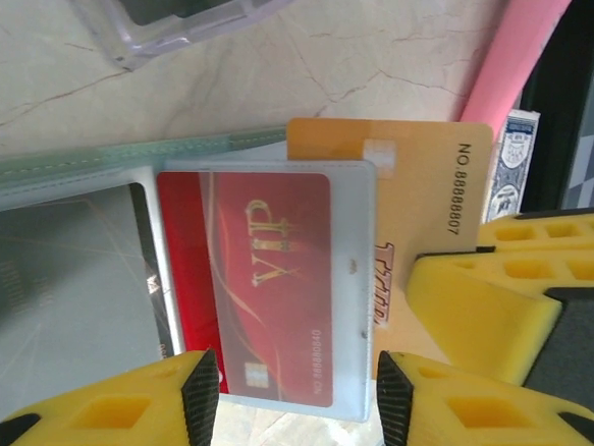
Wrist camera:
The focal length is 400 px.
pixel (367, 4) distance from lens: 173 mm
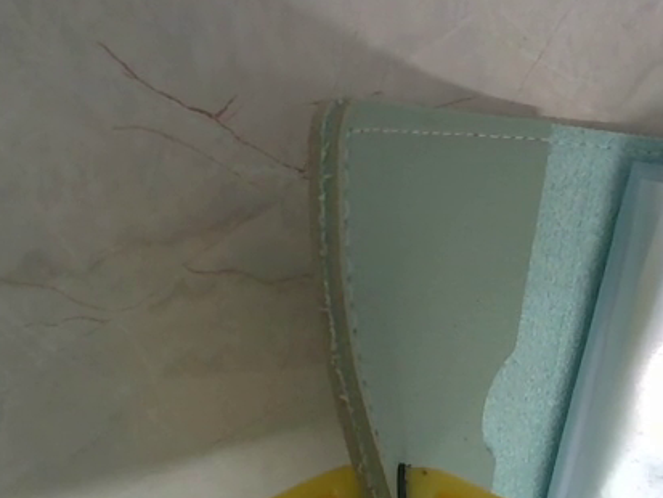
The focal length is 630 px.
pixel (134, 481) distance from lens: 101 mm
